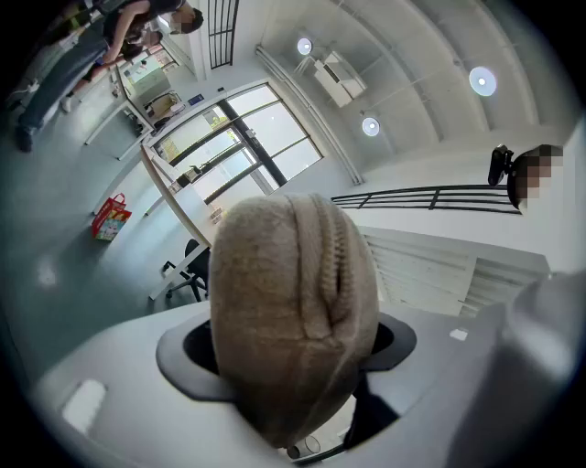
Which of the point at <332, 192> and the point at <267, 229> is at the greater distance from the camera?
The point at <332, 192>
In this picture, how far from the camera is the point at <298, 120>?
12.6 ft
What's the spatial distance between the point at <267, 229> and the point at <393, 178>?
13.8 ft
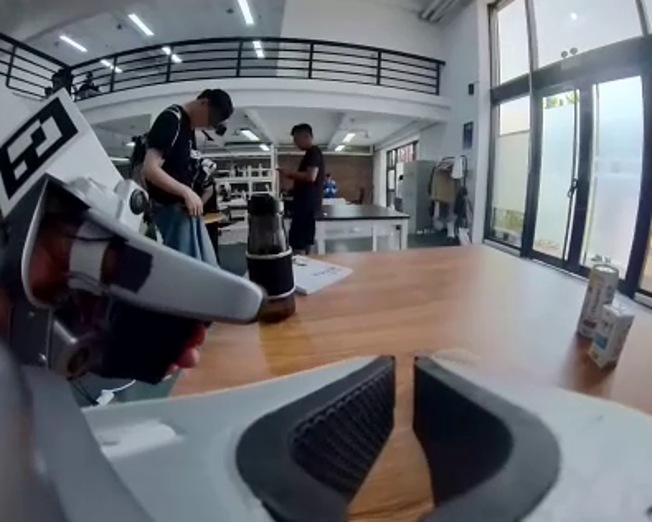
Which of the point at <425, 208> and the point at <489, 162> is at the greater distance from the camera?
The point at <425, 208>
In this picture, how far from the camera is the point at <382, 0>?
10.5 ft
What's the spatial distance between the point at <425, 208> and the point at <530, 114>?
8.7 ft
